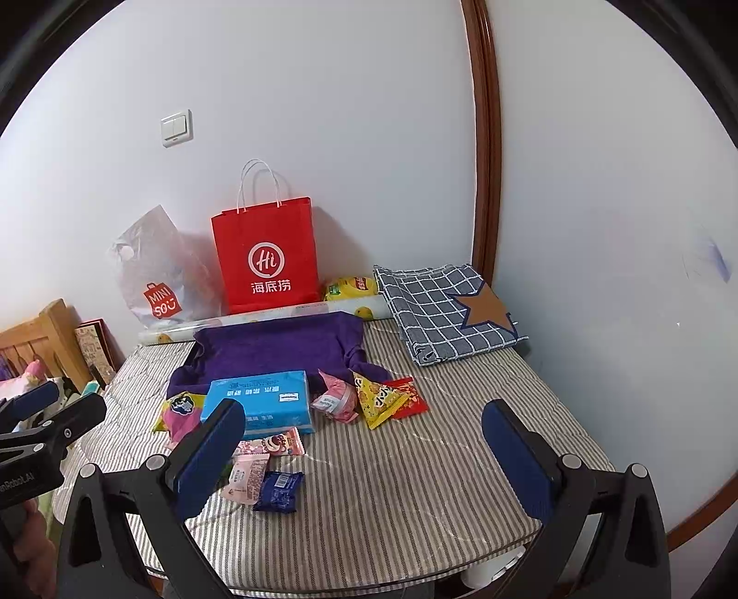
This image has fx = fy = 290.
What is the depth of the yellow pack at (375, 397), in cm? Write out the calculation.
Actual span ≈ 5.7 cm
Opposite edges: (366, 420), (381, 384)
Apparent span = √((381 - 366)² + (420 - 384)²) = 39 px
Distance from the camera = focal length × actual span / apparent span = 290 × 5.7 / 39 = 42.4 cm
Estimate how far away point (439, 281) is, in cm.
69.5
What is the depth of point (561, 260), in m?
0.478
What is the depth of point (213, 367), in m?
0.508
